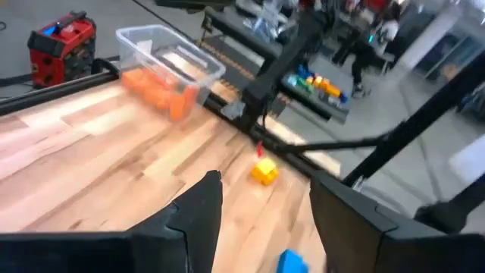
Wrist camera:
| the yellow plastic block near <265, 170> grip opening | 6.1 cm |
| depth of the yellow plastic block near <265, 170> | 64.8 cm |
